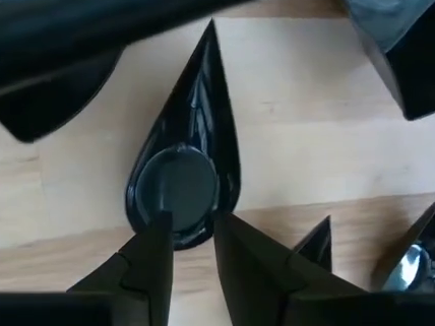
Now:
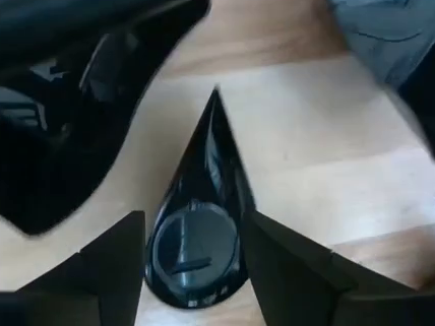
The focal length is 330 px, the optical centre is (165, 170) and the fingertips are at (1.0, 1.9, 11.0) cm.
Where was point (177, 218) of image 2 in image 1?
[161, 154]
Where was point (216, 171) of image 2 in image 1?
[202, 116]
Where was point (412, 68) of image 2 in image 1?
[401, 35]
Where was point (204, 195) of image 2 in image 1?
[189, 139]
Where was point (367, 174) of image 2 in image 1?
[348, 137]
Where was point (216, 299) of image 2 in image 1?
[196, 240]
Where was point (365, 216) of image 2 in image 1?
[340, 180]
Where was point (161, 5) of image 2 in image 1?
out of view
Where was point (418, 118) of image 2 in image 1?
[399, 85]
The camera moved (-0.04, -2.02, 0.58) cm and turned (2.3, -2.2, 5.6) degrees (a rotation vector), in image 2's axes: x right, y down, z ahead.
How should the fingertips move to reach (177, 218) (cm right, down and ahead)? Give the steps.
In image 1: (161, 154)
Lens distortion: small
Corrected for the turn = (161, 154) rotated by (-2.3, 2.2, -5.6) degrees = (173, 167)
Disparity in y = 167 − 218 = -51 px
Pixels from centre = 167 − 170 = -3 px
Depth = (focal length × move down − pixels from centre × move ahead) / disparity = (330 × (-2.02) − (-3) × 0.58) / (-51) = (-666.6 − (-1.74)) / (-51) = -664.86 / (-51) = 13.0 cm
Right of the camera = (x − centre x) × depth / focal length = (177 − 165) × 13.0 / 330 = 0.5 cm
Down from the camera = (y − centre y) × depth / focal length = (218 − 170) × 13.0 / 330 = 1.9 cm
Offset = (right, down, depth) − fingertips = (0.5, 1.9, 13.0) − (1.0, 1.9, 11.0) = (-0.5, 0.0, 2.0) cm
Would closing now pinch that exact spot? no
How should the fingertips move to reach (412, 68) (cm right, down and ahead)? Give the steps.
In image 1: (401, 35)
Lens distortion: small
Corrected for the turn = (401, 35) rotated by (-2.3, 2.2, -5.6) degrees = (402, 24)
Disparity in y = 24 − 68 = -44 px
Pixels from centre = 24 − 170 = -146 px
Depth = (focal length × move down − pixels from centre × move ahead) / disparity = (330 × (-2.02) − (-146) × 0.58) / (-44) = (-666.6 − (-84.68)) / (-44) = -581.92 / (-44) = 13.2 cm
Right of the camera ≈ 10.0 cm
Down from the camera ≈ -4.2 cm
Offset = (right, down, depth) − fingertips = (10.0, -4.2, 13.2) − (1.0, 1.9, 11.0) = (9.0, -6.1, 2.2) cm
Would closing now pinch that exact spot? no
